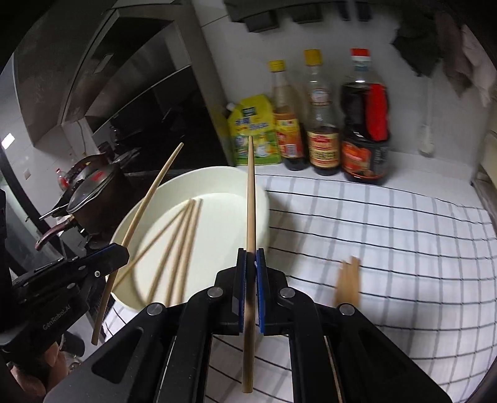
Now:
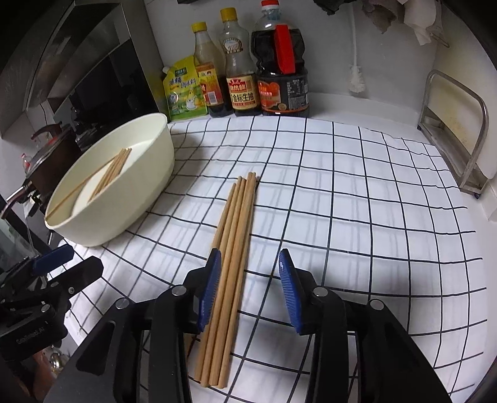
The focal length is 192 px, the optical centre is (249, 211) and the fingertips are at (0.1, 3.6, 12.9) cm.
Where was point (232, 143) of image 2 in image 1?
[324, 213]
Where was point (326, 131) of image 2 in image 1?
[408, 206]
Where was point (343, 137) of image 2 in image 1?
[421, 212]
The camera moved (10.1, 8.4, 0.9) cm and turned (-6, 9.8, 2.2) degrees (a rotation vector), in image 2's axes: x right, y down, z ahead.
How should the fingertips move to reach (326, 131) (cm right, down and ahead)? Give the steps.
Match in image 1: (408, 206)
Lens distortion: too large to triangulate
Depth ≈ 27.5 cm
Right of the camera ≈ 12.5 cm
Down from the camera ≈ -13.1 cm
Offset = (right, down, depth) - fingertips = (12.5, -13.1, 27.5) - (0.1, 3.6, 12.9) = (12.4, -16.7, 14.6) cm
Would the fingertips close on that exact spot? no
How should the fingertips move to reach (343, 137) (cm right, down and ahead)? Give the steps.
Match in image 1: (421, 212)
Lens distortion: too large to triangulate
Depth ≈ 26.3 cm
Right of the camera ≈ 14.9 cm
Down from the camera ≈ -11.8 cm
Offset = (right, down, depth) - fingertips = (14.9, -11.8, 26.3) - (0.1, 3.6, 12.9) = (14.8, -15.4, 13.4) cm
Would the fingertips close on that exact spot? no
